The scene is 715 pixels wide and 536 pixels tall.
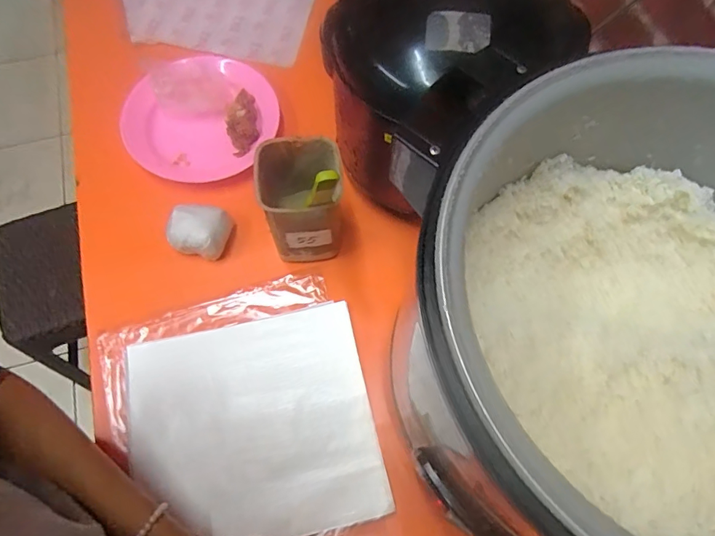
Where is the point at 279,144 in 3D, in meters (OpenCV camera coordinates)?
(-0.089, -0.141, 0.529)

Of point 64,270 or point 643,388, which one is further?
point 64,270

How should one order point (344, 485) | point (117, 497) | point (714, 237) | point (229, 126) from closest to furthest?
point (117, 497)
point (714, 237)
point (344, 485)
point (229, 126)

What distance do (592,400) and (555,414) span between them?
4.7 centimetres

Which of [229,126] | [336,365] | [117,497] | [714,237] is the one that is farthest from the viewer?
[229,126]

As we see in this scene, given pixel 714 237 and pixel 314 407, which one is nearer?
pixel 714 237

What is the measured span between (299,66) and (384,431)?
0.598 meters

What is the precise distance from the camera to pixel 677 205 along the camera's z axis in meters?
0.436

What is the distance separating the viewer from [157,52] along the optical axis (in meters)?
0.778

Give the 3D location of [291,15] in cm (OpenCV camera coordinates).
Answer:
(-11.5, -44.0, 80.7)

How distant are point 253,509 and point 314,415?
115 millimetres

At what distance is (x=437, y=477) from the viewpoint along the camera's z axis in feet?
1.312

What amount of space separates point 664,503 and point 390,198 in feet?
1.408

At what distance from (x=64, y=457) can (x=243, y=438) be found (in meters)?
0.200

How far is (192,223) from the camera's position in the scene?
1.928 ft

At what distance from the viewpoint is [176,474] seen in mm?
506

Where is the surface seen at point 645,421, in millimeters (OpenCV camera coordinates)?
(235, 126, 379)

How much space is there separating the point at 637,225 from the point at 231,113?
0.560 m

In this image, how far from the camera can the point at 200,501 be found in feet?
1.626

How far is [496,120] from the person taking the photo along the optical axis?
1.037 feet

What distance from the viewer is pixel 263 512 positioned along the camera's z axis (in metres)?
0.495

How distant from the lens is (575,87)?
1.109 ft

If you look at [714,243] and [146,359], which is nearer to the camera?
[714,243]
